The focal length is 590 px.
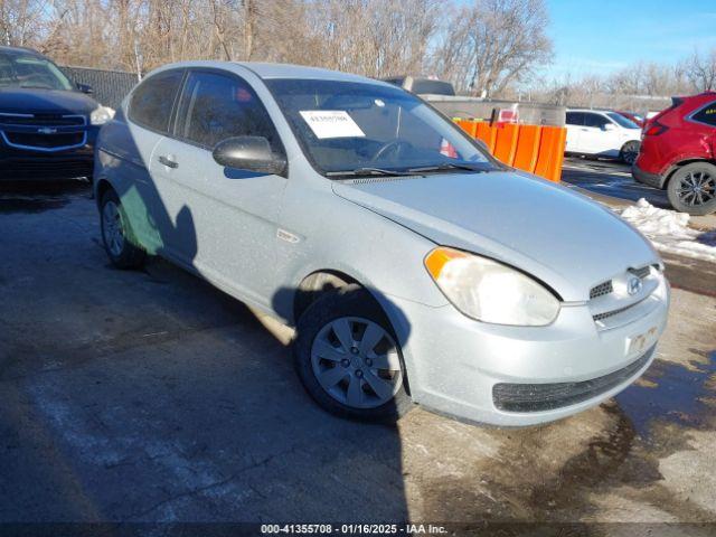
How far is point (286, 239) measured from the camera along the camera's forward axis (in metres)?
3.06

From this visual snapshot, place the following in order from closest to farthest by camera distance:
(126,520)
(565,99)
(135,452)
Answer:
(126,520), (135,452), (565,99)

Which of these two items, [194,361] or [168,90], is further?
[168,90]

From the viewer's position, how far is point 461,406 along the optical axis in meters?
2.48

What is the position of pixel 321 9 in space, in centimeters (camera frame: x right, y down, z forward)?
(-155, -1102, 2506)

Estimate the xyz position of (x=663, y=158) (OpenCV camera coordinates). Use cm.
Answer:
(475, -171, 915)

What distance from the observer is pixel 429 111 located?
4.16 metres

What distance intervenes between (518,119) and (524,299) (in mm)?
9542

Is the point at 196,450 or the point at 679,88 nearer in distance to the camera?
the point at 196,450

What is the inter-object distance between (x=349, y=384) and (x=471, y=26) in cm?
4861

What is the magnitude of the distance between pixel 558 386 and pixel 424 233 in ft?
2.80

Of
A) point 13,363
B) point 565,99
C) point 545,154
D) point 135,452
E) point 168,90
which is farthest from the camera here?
point 565,99

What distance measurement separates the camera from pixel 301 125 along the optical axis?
127 inches

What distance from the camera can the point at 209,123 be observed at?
375 centimetres

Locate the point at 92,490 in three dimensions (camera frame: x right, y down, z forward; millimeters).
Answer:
(-1056, 883, 2342)

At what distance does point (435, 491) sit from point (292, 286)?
123 cm

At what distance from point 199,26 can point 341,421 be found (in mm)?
21787

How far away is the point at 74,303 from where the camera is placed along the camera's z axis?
4.20 metres

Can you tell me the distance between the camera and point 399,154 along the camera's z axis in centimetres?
346

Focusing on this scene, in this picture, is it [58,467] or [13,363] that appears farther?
[13,363]

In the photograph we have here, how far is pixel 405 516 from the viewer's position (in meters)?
2.34

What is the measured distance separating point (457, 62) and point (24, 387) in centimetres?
4856

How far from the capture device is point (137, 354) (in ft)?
11.5
